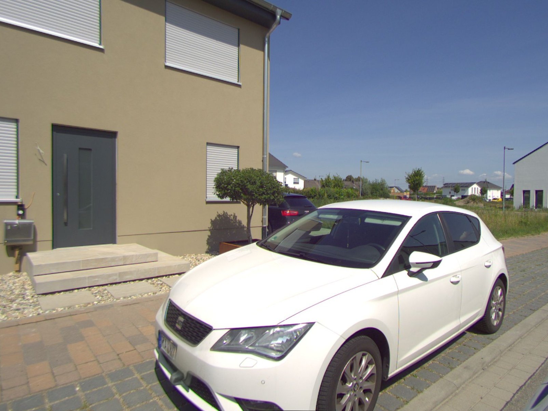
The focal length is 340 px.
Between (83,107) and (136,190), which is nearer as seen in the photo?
(83,107)

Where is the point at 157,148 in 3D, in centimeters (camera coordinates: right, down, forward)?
(-249, -118, 746)

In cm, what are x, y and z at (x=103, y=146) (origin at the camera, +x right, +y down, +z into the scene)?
(-333, -112, 686)

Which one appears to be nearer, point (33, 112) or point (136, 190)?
point (33, 112)

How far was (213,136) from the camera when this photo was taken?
8.26 m

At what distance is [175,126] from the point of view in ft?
25.2

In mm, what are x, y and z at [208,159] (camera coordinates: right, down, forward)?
(-1559, -1066, 8264)

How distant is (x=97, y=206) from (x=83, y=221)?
0.35 metres

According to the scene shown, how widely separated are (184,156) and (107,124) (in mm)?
1651

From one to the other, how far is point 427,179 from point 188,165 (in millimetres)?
45826

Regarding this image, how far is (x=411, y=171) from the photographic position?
47566 millimetres

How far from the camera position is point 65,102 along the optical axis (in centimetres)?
638

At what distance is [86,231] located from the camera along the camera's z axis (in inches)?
266

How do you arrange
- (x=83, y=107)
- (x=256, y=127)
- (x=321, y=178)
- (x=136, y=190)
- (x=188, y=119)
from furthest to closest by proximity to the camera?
(x=321, y=178) > (x=256, y=127) > (x=188, y=119) > (x=136, y=190) > (x=83, y=107)

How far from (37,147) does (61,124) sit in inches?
23.4

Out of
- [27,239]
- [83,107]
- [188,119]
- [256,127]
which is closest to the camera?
[27,239]

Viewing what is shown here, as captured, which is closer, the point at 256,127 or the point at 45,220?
the point at 45,220

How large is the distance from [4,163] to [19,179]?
32cm

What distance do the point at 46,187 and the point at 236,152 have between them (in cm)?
409

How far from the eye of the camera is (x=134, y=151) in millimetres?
7144

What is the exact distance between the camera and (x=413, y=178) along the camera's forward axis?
4716 cm

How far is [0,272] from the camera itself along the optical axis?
5888 mm

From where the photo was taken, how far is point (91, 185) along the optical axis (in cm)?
682
